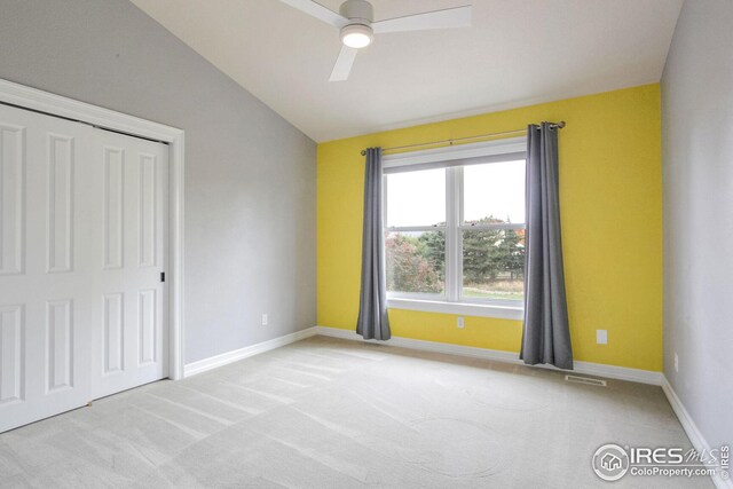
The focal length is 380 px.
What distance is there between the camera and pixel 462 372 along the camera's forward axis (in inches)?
140

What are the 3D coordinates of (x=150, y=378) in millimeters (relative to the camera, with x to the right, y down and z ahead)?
(-1887, 1171, 3330)

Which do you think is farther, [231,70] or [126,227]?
[231,70]

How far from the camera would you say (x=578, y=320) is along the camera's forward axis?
353cm

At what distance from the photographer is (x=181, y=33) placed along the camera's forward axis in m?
3.38

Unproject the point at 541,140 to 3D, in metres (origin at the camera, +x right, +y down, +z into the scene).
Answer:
(1.66, -0.99, 3.62)

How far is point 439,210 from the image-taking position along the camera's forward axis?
14.3 ft

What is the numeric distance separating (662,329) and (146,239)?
14.6 ft

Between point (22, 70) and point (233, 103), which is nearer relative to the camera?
point (22, 70)

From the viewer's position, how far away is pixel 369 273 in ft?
15.0

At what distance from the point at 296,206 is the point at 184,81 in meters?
1.82

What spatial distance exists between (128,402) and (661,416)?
3.88 meters

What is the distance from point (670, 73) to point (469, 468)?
3.13 metres

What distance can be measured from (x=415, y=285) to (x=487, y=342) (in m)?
1.03

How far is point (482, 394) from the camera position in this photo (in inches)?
120

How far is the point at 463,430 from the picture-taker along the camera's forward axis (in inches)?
97.5

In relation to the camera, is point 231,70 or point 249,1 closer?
point 249,1

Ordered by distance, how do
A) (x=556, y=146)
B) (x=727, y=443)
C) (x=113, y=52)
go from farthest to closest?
(x=556, y=146) → (x=113, y=52) → (x=727, y=443)

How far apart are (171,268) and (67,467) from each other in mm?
1676

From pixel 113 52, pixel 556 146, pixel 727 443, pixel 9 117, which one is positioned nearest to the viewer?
pixel 727 443

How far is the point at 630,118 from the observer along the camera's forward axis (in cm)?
331

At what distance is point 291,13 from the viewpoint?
116 inches

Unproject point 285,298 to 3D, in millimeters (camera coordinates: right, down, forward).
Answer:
(-982, 654, 4633)
